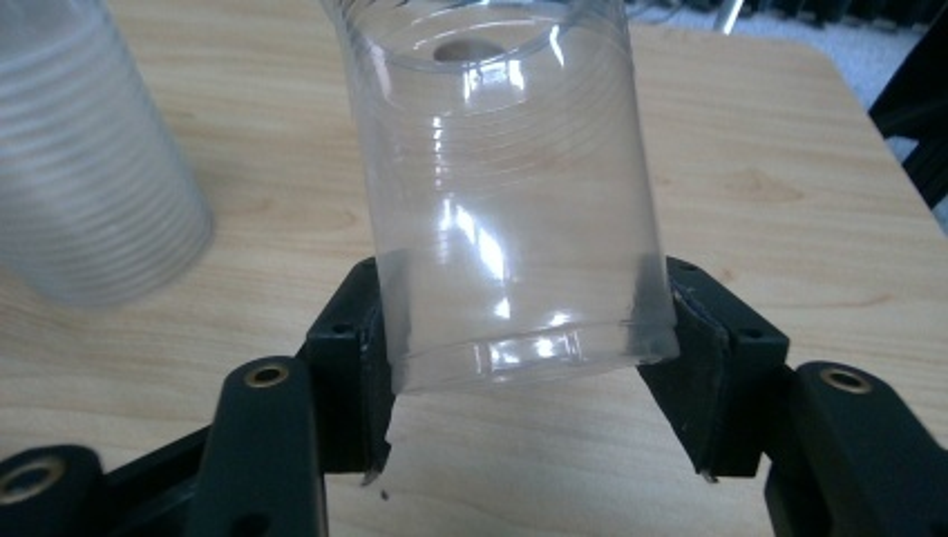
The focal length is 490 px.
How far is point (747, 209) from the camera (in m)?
0.235
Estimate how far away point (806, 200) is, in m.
0.240
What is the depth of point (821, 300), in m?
0.200
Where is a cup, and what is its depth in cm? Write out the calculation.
Location: (508, 191)
Endpoints: (370, 200), (644, 156)
Span in pixels = √((644 − 370)² + (200 − 156)²) = 278 px
Physical span ≈ 4.8 cm
Depth = focal length × physical span ÷ span in pixels = 490 × 4.8 ÷ 278 = 8.5 cm
